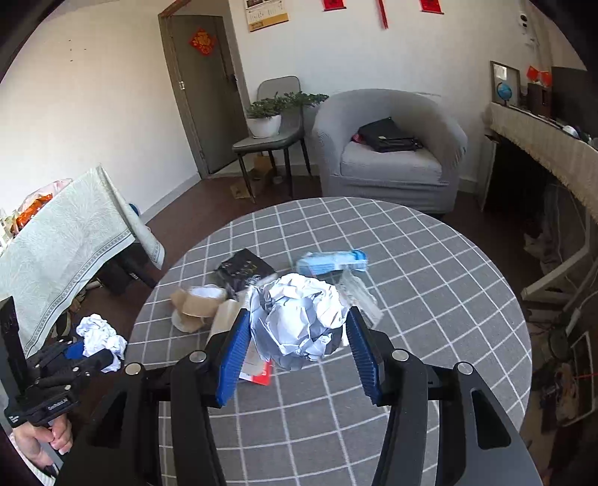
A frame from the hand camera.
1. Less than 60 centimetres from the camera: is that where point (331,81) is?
no
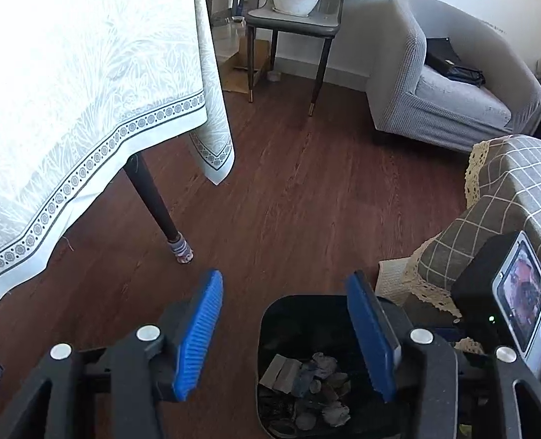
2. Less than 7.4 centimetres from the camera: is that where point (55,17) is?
no
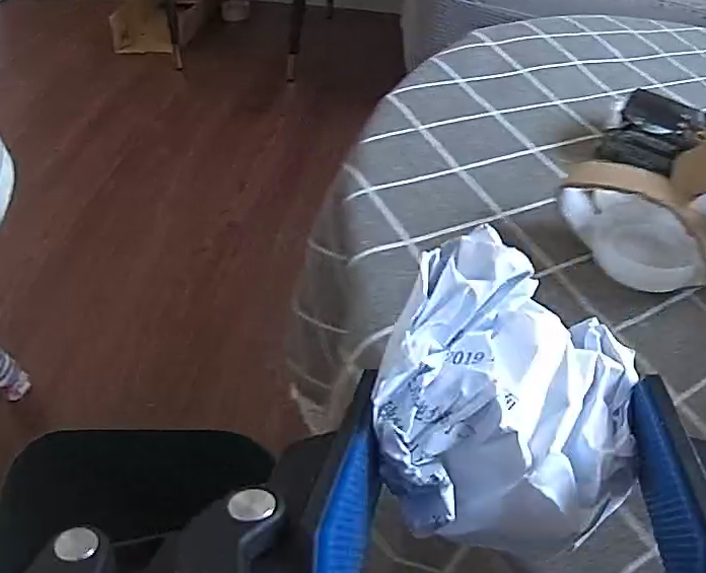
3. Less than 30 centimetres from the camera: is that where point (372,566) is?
yes
